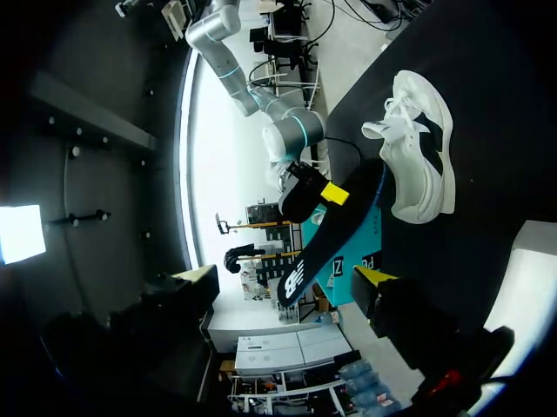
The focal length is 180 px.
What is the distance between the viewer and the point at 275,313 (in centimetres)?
327.4

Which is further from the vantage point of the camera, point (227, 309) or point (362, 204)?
point (227, 309)

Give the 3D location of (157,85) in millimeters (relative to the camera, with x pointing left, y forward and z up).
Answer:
(2641, 2548, 2499)

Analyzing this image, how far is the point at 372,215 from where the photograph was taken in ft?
1.52

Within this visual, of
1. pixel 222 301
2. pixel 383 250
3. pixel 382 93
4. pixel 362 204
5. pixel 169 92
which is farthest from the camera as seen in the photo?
pixel 222 301

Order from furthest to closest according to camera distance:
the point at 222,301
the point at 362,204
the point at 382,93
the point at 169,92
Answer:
the point at 222,301, the point at 169,92, the point at 382,93, the point at 362,204

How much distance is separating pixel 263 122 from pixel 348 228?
3351 millimetres

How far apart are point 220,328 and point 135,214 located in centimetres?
267.0

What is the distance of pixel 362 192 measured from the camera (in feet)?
0.75

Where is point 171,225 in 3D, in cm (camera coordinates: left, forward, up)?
(204.5, 292.6, -39.1)

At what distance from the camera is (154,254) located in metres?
2.86

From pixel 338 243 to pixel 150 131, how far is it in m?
3.88

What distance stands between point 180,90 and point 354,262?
3898 millimetres

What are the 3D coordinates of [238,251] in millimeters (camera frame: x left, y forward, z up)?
(656, 2628, -707)

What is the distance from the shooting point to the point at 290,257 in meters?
2.92

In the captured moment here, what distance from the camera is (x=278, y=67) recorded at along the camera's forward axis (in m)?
2.50

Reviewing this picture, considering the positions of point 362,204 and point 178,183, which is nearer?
point 362,204

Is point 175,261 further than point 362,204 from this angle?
Yes

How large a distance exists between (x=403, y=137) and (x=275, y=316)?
3.79 m

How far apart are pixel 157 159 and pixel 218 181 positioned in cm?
129.0

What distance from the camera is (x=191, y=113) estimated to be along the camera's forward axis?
304.0 centimetres

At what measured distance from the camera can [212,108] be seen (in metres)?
3.06

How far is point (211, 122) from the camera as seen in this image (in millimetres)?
3082
